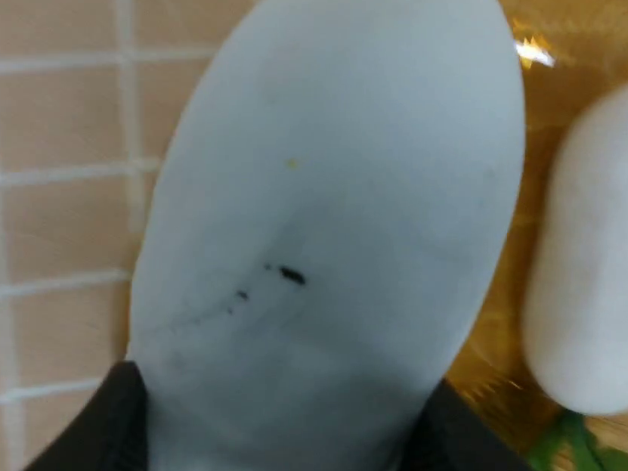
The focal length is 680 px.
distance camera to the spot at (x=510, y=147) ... 9.7 cm
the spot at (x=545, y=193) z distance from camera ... 26.9 cm
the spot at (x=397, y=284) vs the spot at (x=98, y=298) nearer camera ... the spot at (x=397, y=284)
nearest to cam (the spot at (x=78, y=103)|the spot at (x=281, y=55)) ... the spot at (x=281, y=55)
